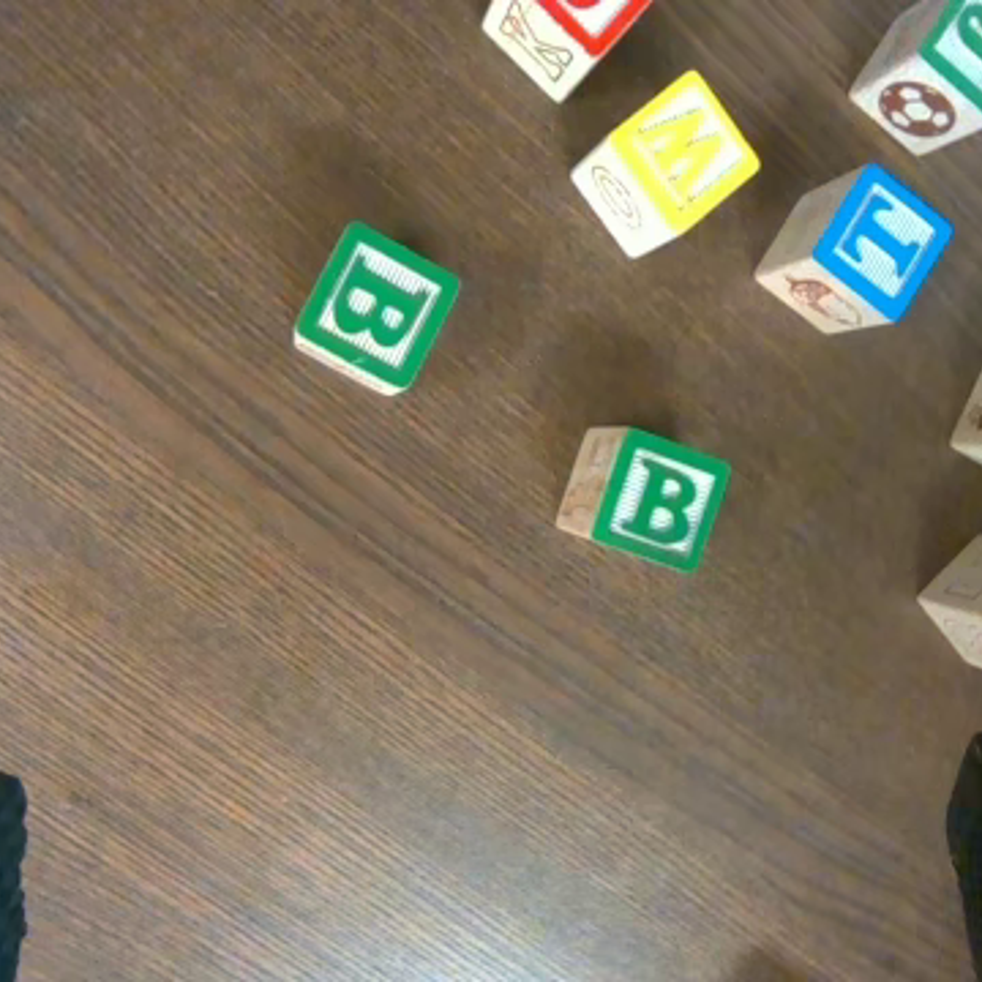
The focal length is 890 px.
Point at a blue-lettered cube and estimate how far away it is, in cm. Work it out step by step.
Position in the image: (860, 244)
Edges: (798, 208), (914, 298)
Size in the image = sqrt((914 - 798)^2 + (298 - 208)^2) = 147 px
Real size: about 3.9 cm
Distance = focal length * real size / size in the image = 890 * 3.9 / 147 = 23.6 cm
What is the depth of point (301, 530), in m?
0.235
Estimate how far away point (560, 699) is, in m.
0.251
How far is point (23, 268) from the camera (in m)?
0.219
